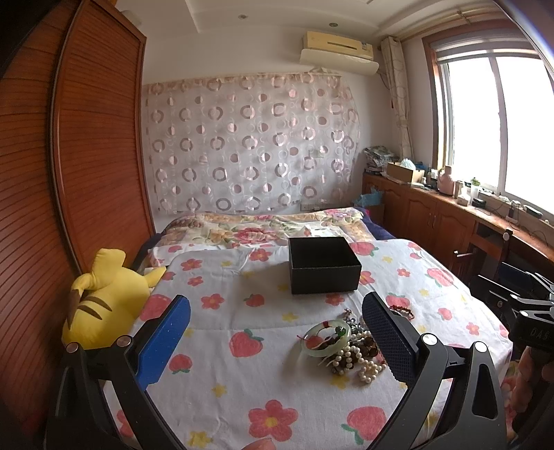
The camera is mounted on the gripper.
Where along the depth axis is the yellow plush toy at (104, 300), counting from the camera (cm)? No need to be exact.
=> That's 45 cm.
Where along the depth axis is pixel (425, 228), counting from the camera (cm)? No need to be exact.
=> That's 139 cm.
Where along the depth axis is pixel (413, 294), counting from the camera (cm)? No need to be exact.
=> That's 35 cm.
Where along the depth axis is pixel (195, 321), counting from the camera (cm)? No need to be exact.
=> That's 31 cm.
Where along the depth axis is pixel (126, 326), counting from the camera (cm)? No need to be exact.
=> That's 45 cm.
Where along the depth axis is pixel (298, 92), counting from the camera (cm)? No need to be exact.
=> That's 182 cm.
